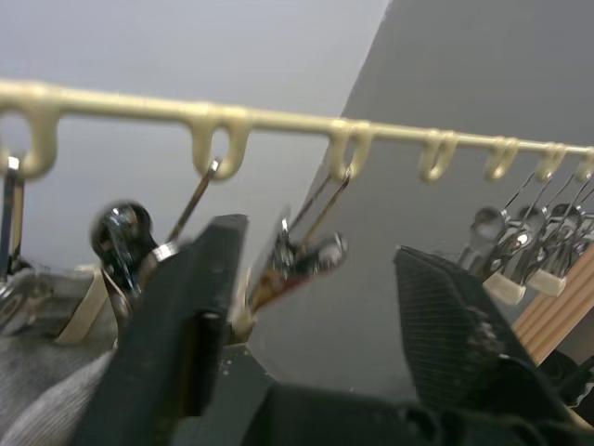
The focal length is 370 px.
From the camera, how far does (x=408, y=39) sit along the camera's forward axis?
79.4 centimetres

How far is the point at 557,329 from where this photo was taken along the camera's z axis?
0.429m

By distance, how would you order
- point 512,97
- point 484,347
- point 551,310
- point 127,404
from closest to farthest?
point 127,404 < point 484,347 < point 551,310 < point 512,97

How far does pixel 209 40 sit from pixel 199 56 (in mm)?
35

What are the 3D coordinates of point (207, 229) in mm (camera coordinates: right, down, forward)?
(-22, 1, 90)

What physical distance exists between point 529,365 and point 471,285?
19 millimetres

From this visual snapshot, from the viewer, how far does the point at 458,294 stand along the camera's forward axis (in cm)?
7.5

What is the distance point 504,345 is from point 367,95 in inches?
36.04

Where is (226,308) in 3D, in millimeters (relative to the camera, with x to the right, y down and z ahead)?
(-13, 15, 65)

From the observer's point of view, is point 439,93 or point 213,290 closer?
point 213,290

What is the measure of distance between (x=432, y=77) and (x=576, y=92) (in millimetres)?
280

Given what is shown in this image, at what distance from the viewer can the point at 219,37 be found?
70.0 centimetres

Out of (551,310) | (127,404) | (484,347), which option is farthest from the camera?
(551,310)

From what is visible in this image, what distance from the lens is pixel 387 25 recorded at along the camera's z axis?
0.828 m

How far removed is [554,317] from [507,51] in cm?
48.4

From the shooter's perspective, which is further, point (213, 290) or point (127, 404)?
point (213, 290)

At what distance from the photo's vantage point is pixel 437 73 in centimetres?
76.5

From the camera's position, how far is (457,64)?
2.399 ft

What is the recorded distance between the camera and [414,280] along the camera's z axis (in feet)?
0.302

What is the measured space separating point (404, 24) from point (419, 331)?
34.30 inches

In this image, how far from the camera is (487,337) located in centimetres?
6.5

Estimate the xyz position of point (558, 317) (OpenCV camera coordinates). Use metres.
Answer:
(0.305, 0.109, 0.428)

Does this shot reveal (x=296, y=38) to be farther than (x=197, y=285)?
Yes
